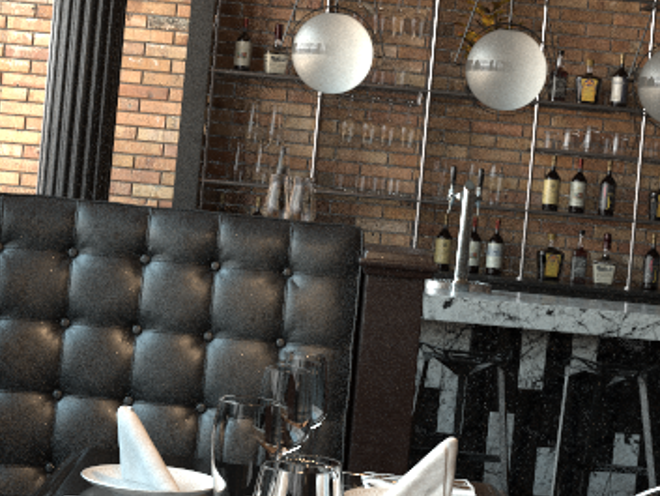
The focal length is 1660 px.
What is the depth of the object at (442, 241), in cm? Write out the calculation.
Opposite edges: (448, 215), (448, 271)
Real span ≈ 30.1 cm
Span in pixels = 271 − 215 = 56 px
Depth = focal length × real span / span in pixels = 1660 × 30.1 / 56 = 892.2 cm
